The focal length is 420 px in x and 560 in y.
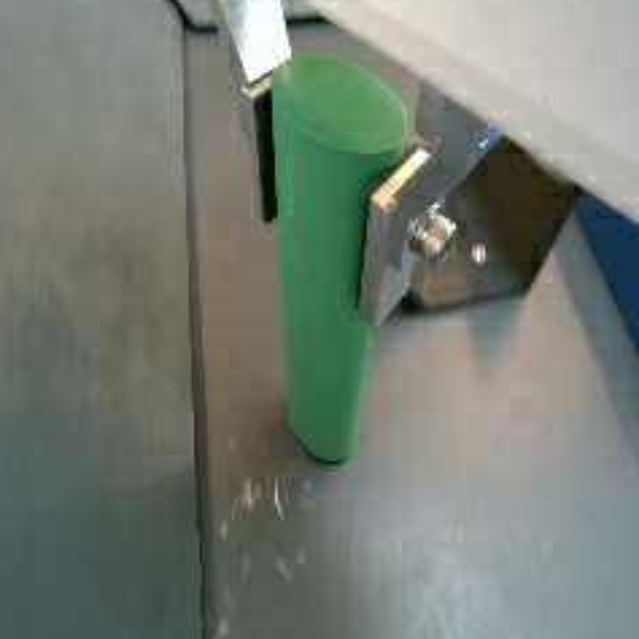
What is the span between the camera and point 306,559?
0.208 metres

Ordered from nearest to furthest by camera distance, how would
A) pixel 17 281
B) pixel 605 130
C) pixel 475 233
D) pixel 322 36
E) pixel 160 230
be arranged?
pixel 605 130, pixel 17 281, pixel 160 230, pixel 475 233, pixel 322 36

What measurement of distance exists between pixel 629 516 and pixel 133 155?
335 millimetres

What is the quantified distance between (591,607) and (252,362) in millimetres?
200

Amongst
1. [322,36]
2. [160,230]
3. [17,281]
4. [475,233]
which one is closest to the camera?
[17,281]

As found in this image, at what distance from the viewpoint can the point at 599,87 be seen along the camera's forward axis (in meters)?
0.062

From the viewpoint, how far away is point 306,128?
11.7cm

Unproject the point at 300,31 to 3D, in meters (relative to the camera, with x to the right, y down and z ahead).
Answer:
(-0.020, -0.223, 0.432)

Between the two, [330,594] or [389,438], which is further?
[389,438]

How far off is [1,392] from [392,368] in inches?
7.75

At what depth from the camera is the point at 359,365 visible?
18.0 cm

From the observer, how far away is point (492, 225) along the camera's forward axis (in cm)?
30.4

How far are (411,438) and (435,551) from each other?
0.153 ft

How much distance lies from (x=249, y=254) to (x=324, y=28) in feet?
0.804

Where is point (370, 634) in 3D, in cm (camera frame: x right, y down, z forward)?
(2.4, 11.1, 19.4)

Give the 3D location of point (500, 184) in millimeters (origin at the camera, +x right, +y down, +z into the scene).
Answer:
(126, -70, 296)

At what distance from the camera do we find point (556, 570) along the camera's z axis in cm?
21.1

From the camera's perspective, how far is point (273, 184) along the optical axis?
0.144 metres

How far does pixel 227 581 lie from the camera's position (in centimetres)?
20.2

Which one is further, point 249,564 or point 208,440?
point 208,440

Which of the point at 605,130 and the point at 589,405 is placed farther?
the point at 589,405

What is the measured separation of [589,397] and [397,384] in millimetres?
116

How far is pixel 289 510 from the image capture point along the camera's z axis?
218mm
